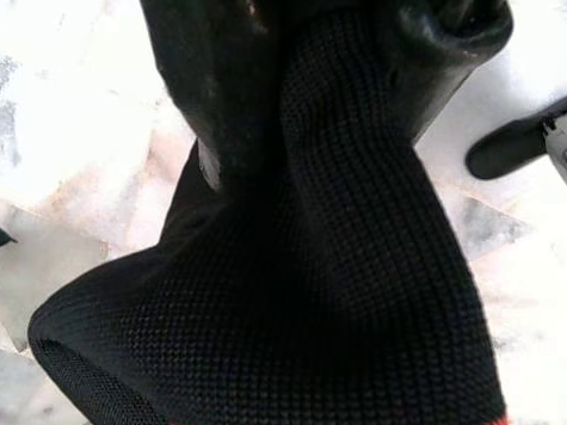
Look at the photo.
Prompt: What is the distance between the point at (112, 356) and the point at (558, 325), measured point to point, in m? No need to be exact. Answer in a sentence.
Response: I'd say 0.85 m.

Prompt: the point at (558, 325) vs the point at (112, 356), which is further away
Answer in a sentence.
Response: I'd go with the point at (558, 325).

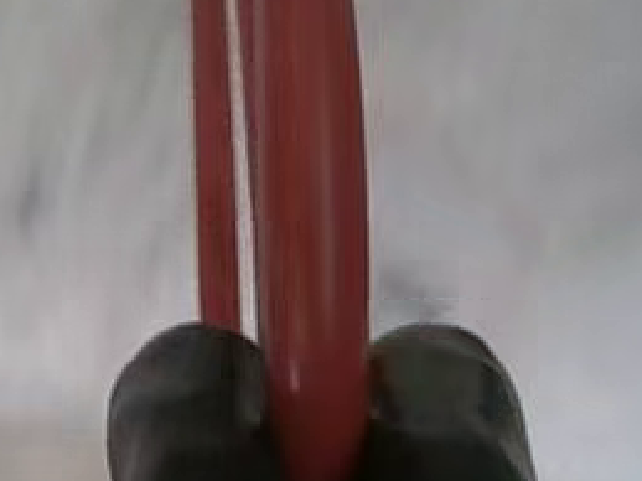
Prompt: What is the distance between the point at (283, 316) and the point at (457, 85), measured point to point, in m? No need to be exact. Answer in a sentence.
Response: I'd say 0.51 m.

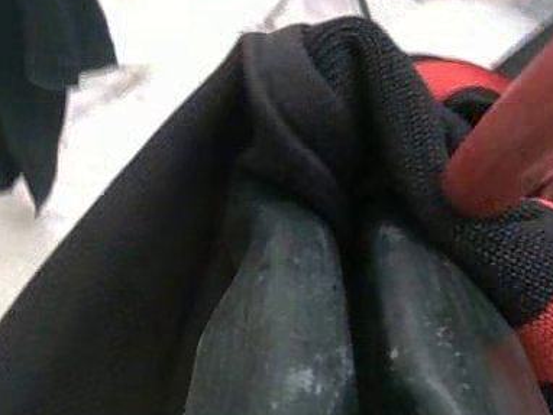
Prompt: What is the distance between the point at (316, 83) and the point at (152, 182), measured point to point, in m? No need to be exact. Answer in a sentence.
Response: I'd say 0.04 m.

